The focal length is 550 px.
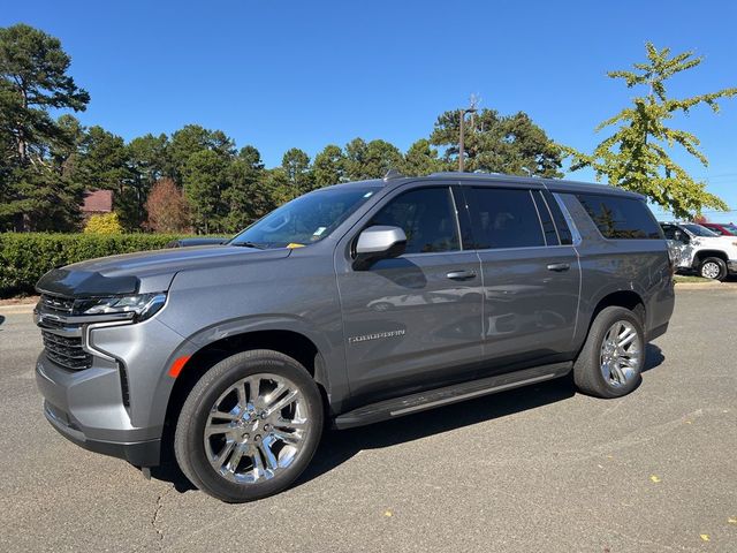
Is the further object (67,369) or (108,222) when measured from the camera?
(108,222)

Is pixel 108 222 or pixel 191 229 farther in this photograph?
pixel 191 229

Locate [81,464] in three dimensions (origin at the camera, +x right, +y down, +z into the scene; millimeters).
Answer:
(-1891, 1239, 3619)

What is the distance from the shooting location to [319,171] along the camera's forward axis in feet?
230

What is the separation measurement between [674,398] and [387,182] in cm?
340

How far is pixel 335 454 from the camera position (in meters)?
3.79

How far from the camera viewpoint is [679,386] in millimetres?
5402

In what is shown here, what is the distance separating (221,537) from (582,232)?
12.2 ft

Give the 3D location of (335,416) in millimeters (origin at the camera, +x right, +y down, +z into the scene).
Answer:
(-207, 881, 3463)

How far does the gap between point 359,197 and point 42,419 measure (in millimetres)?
3158

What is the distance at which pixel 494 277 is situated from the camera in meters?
3.99

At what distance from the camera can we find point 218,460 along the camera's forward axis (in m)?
3.02

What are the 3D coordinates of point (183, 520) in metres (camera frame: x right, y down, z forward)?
(-0.99, 1.30, 2.94)

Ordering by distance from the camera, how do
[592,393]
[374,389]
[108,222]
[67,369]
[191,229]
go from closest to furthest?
[67,369], [374,389], [592,393], [108,222], [191,229]

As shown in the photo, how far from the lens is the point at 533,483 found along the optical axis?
334cm

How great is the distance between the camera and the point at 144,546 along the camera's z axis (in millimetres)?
2689

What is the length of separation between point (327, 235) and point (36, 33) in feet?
135

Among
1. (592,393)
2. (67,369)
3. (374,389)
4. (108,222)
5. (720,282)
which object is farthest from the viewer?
(108,222)

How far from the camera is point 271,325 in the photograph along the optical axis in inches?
122

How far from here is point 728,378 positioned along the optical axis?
5.70 m

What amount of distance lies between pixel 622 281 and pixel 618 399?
1.07m

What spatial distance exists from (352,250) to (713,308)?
10.4 m

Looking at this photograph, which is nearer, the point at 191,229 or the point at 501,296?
the point at 501,296
